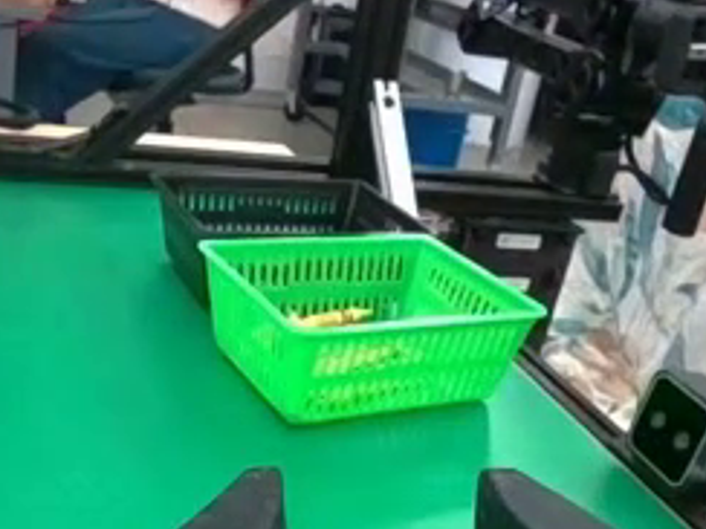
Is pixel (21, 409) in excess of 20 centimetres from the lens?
Yes.

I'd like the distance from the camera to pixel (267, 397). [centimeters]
~46.4 centimetres.

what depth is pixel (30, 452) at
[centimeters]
~37.7 centimetres.

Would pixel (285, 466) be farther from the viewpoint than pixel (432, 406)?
No.

